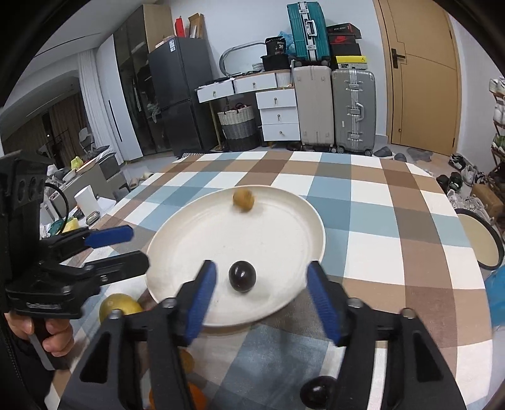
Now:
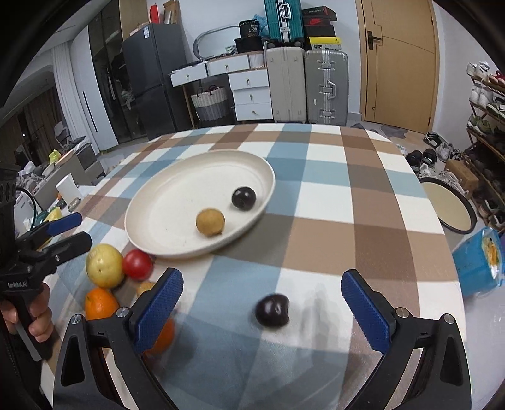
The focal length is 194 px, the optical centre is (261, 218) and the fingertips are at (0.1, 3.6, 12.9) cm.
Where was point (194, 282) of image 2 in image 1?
[228, 352]
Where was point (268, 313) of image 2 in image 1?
[316, 397]
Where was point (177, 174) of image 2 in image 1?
[206, 210]
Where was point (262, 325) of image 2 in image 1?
[307, 406]
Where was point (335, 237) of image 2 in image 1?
[387, 303]
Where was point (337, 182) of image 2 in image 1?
[385, 231]
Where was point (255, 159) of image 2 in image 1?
[297, 202]
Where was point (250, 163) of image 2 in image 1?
[291, 205]
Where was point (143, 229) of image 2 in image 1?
[165, 273]
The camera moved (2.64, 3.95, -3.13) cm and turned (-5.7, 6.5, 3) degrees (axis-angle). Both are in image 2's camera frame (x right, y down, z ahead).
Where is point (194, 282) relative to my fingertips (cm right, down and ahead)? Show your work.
In image 1: (228, 352)
Lens distortion: too large to triangulate
Depth by eye ≈ 17.3 cm
Right of the camera ≈ -6.5 cm
Down from the camera ≈ 6.2 cm
From the fingertips = (right, down, depth) − fingertips = (-6.5, 6.2, 17.3) − (0.1, 3.6, 12.9) = (-6.6, 2.6, 4.4) cm
Would closing now pinch that exact spot? no
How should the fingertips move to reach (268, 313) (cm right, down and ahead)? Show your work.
In image 1: (316, 397)
Lens distortion: too large to triangulate
Depth by eye ≈ 12.8 cm
Right of the camera ≈ 0.5 cm
Down from the camera ≈ 6.8 cm
From the fingertips = (right, down, depth) − fingertips = (0.5, 6.8, 12.8) − (0.1, 3.6, 12.9) = (0.4, 3.2, -0.1) cm
Would closing now pinch that exact spot? no
